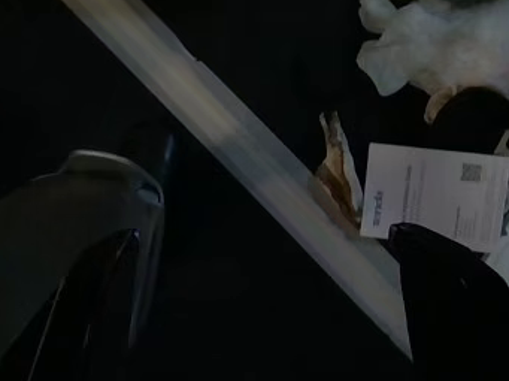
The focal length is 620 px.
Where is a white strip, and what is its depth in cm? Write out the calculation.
Position in the image: (190, 90)
Endpoints: (210, 151), (250, 112)
Size in the image = √((250 - 210)² + (151 - 112)²) = 56 px
Physical size ≈ 5.9 cm
Depth = focal length × physical size / size in the image = 620 × 5.9 / 56 = 65.3 cm
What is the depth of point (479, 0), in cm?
59.1
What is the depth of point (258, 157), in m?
0.664
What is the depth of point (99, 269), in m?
0.090
